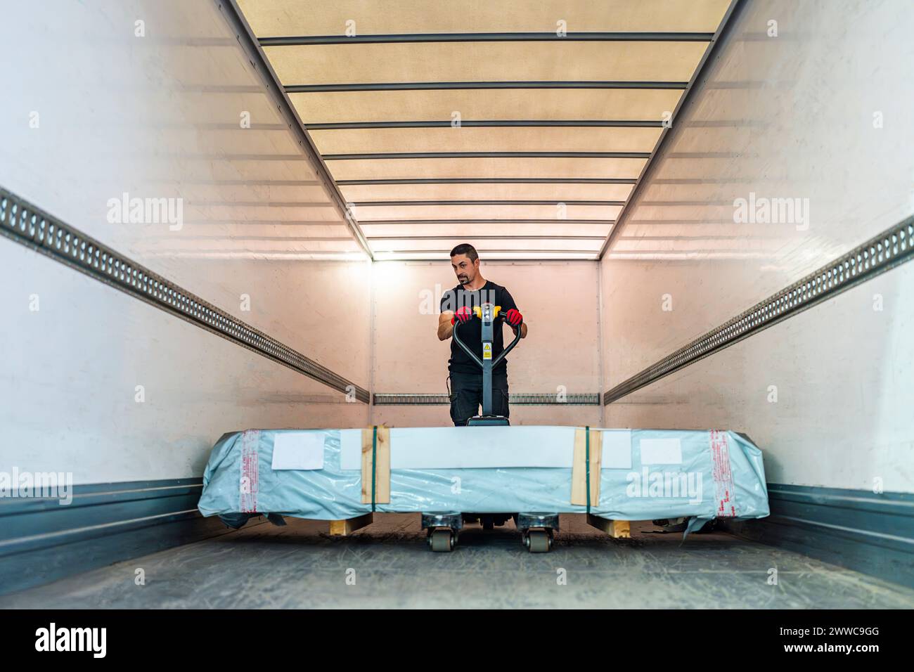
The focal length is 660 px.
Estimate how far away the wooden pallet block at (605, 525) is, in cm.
334.4
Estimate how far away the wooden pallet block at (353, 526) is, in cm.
345.1
